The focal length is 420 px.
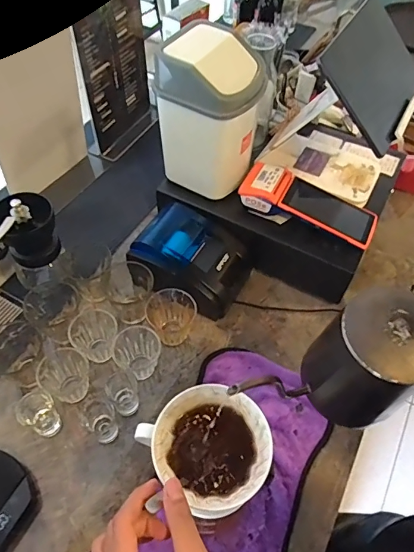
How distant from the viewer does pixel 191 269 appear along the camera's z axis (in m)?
0.644

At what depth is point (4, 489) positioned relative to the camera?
512 mm

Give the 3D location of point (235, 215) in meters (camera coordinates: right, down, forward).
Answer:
(0.047, -0.101, 0.691)

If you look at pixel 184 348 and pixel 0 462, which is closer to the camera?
pixel 0 462

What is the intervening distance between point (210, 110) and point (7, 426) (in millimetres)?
519

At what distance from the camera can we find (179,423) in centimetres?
42.5

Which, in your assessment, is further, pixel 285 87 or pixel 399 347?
pixel 285 87

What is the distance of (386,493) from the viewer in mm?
1445

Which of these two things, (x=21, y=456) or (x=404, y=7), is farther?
(x=404, y=7)

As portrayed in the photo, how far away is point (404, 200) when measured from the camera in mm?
878

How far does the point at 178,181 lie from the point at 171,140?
0.077 metres

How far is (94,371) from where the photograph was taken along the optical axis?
647mm

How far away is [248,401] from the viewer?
1.392 feet

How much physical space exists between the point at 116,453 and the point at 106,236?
1.251 ft

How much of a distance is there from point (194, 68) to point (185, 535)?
20.55 inches

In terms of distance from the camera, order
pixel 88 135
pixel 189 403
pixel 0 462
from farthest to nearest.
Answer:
pixel 88 135, pixel 0 462, pixel 189 403

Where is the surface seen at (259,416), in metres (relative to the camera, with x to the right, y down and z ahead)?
(0.052, 0.140, 0.416)

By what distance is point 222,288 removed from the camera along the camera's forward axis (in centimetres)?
64.9

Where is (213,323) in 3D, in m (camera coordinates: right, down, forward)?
(0.010, 0.077, 0.682)

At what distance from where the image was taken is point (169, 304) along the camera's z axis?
0.662m

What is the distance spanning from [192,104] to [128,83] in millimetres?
396

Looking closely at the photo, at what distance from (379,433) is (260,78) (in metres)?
1.378

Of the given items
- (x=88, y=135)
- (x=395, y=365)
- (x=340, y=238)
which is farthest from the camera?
(x=88, y=135)
